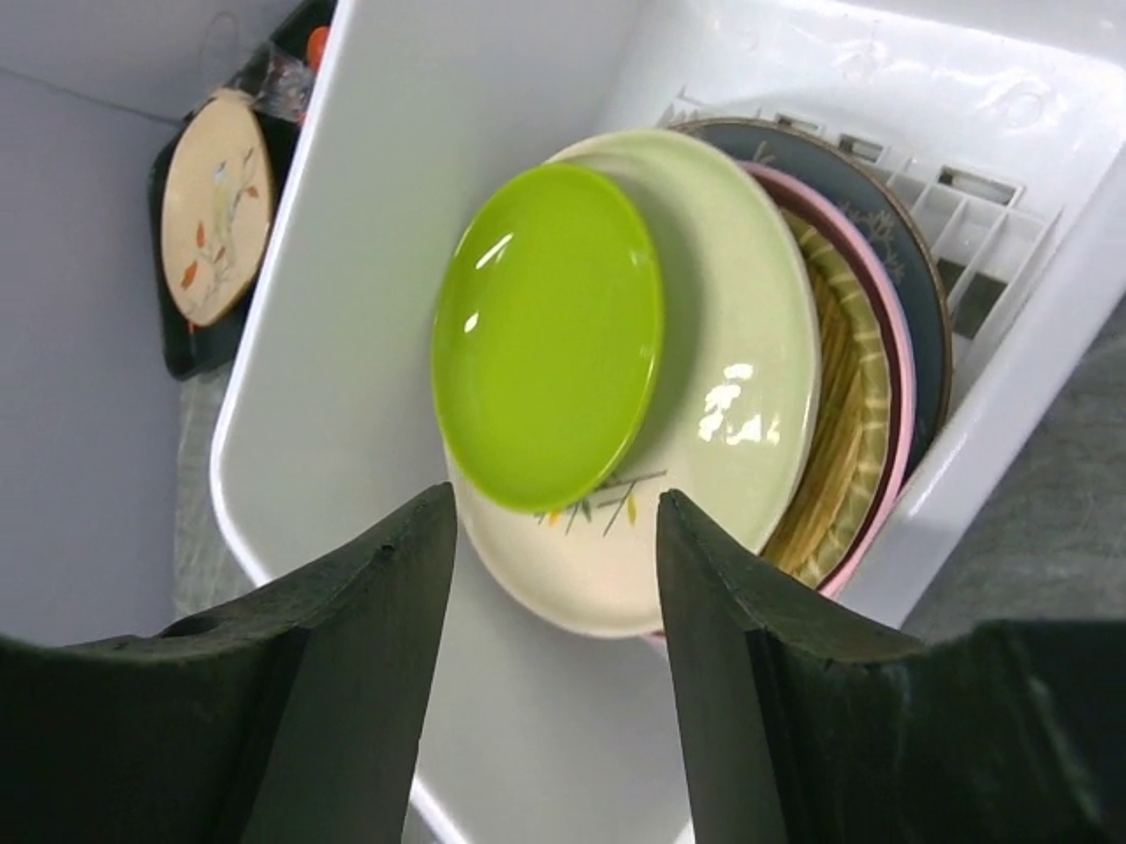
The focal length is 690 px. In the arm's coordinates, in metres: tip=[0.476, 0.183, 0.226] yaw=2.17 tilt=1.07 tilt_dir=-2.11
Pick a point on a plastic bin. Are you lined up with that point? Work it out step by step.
Plastic bin: pixel (987, 106)
Where the gripper would land if lowered vertically: (763, 484)
Gap right in the image ≈ 0.062 m
Gap up in the image ≈ 0.143 m
Image right, in the arm's axes = (cos(yaw), sin(yaw)) = (cos(2.17), sin(2.17)) = (-0.564, 0.826)
Image up, in the arm's axes = (-sin(yaw), cos(yaw)) = (-0.826, -0.564)
Move = gap right × image right + gap up × image up = 0.062 × (-0.564, 0.826) + 0.143 × (-0.826, -0.564) = (-0.153, -0.029) m
New position = tip + move = (0.476, 0.183) + (-0.153, -0.029) = (0.323, 0.154) m
Length of the move = √((-0.153)² + (-0.029)²) = 0.156 m
Lined up (within 0.02 m)? 0.156 ≥ 0.02, so no
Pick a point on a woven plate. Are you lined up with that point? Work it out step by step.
Woven plate: pixel (834, 496)
Where the gripper would land if lowered vertically: (763, 484)
Gap right in the image ≈ 0.020 m
Gap up in the image ≈ -0.004 m
Image right, in the arm's axes = (cos(yaw), sin(yaw)) = (cos(2.17), sin(2.17)) = (-0.564, 0.826)
Image up, in the arm's axes = (-sin(yaw), cos(yaw)) = (-0.826, -0.564)
Move = gap right × image right + gap up × image up = 0.020 × (-0.564, 0.826) + (-0.004) × (-0.826, -0.564) = (-0.008, 0.019) m
New position = tip + move = (0.476, 0.183) + (-0.008, 0.019) = (0.468, 0.202) m
Length of the move = √((-0.008)² + 0.019²) = 0.021 m
Lined up (within 0.02 m)? 0.021 ≥ 0.02, so no
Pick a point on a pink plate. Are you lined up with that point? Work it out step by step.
Pink plate: pixel (787, 192)
Where the gripper would land if lowered vertically: (763, 484)
Gap right in the image ≈ 0.003 m
Gap up in the image ≈ 0.106 m
Image right, in the arm's axes = (cos(yaw), sin(yaw)) = (cos(2.17), sin(2.17)) = (-0.564, 0.826)
Image up, in the arm's axes = (-sin(yaw), cos(yaw)) = (-0.826, -0.564)
Move = gap right × image right + gap up × image up = 0.003 × (-0.564, 0.826) + 0.106 × (-0.826, -0.564) = (-0.089, -0.057) m
New position = tip + move = (0.476, 0.183) + (-0.089, -0.057) = (0.387, 0.126) m
Length of the move = √((-0.089)² + (-0.057)²) = 0.106 m
Lined up (within 0.02 m)? 0.106 ≥ 0.02, so no
